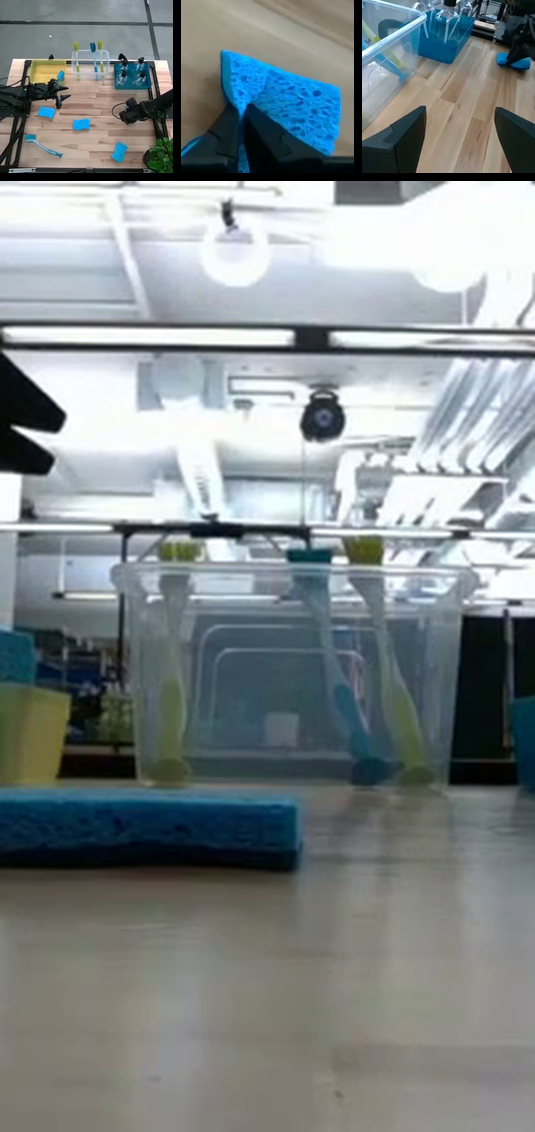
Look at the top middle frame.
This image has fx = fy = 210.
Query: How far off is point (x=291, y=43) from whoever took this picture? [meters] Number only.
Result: 0.129
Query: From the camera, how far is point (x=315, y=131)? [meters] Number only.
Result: 0.110
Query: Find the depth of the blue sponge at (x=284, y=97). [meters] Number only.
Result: 0.107
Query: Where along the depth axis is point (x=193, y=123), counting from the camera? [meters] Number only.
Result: 0.116
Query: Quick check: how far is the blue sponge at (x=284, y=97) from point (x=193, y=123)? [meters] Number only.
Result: 0.052
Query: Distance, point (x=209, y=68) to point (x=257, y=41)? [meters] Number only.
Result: 0.032
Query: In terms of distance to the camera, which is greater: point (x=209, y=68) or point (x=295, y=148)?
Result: point (x=209, y=68)
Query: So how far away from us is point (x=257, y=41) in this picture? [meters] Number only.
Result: 0.124
